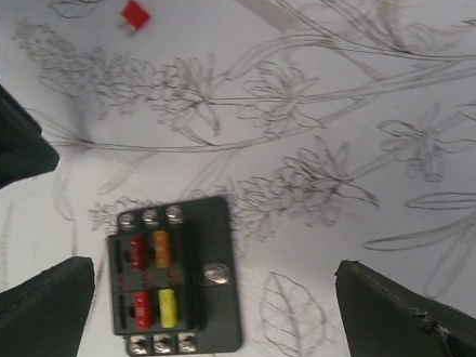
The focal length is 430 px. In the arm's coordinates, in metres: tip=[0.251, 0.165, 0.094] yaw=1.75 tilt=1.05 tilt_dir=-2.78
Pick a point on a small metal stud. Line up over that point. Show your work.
Small metal stud: at (215, 274)
Spot straight below the gripper: (261, 272)
Gap right in the picture ≈ -0.025 m
Gap up in the picture ≈ -0.001 m
Picture right, in the arm's axes = (cos(yaw), sin(yaw)) = (cos(1.75), sin(1.75)) = (-0.178, 0.984)
Picture up, in the arm's axes = (-sin(yaw), cos(yaw)) = (-0.984, -0.178)
Move = gap right · picture right + gap up · picture up = -0.025 · (-0.178, 0.984) + (-0.001) · (-0.984, -0.178) = (0.005, -0.024) m
Target = tip + move = (0.251, 0.165) + (0.005, -0.024) = (0.256, 0.141) m
Length of the move = √(0.005² + (-0.024)²) = 0.025 m
Lined up already (within 0.02 m)? 0.025 ≥ 0.02, so no
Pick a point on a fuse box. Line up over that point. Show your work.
Fuse box: at (172, 279)
Spot straight below the gripper: (261, 272)
Gap right in the picture ≈ -0.043 m
Gap up in the picture ≈ -0.003 m
Picture right, in the arm's axes = (cos(yaw), sin(yaw)) = (cos(1.75), sin(1.75)) = (-0.178, 0.984)
Picture up, in the arm's axes = (-sin(yaw), cos(yaw)) = (-0.984, -0.178)
Move = gap right · picture right + gap up · picture up = -0.043 · (-0.178, 0.984) + (-0.003) · (-0.984, -0.178) = (0.011, -0.042) m
Target = tip + move = (0.251, 0.165) + (0.011, -0.042) = (0.262, 0.123) m
Length of the move = √(0.011² + (-0.042)²) = 0.043 m
Lined up already (within 0.02 m)? 0.043 ≥ 0.02, so no
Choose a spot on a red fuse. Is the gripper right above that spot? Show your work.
Red fuse: at (142, 304)
Spot straight below the gripper: (261, 272)
Gap right in the picture ≈ -0.057 m
Gap up in the picture ≈ -0.016 m
Picture right, in the arm's axes = (cos(yaw), sin(yaw)) = (cos(1.75), sin(1.75)) = (-0.178, 0.984)
Picture up, in the arm's axes = (-sin(yaw), cos(yaw)) = (-0.984, -0.178)
Move = gap right · picture right + gap up · picture up = -0.057 · (-0.178, 0.984) + (-0.016) · (-0.984, -0.178) = (0.026, -0.053) m
Target = tip + move = (0.251, 0.165) + (0.026, -0.053) = (0.277, 0.112) m
Length of the move = √(0.026² + (-0.053)²) = 0.059 m
Lined up (within 0.02 m)? 0.059 ≥ 0.02, so no
